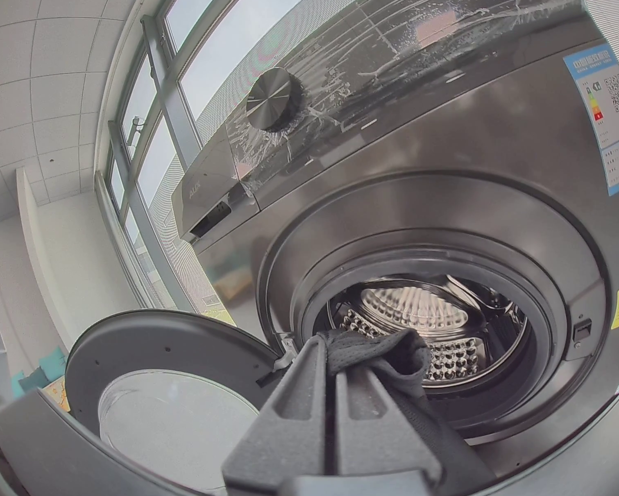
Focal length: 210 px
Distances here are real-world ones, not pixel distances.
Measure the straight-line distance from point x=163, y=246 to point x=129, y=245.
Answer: 123.4 centimeters
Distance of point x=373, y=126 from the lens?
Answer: 14.0 centimeters
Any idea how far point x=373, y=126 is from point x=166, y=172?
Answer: 204.2 centimeters
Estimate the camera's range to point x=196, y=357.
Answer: 26.9 centimeters
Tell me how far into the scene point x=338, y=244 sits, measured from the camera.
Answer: 21.1 centimeters
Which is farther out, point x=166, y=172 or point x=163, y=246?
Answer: point x=163, y=246
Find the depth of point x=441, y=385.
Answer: 30.9 centimeters
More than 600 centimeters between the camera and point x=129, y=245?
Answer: no
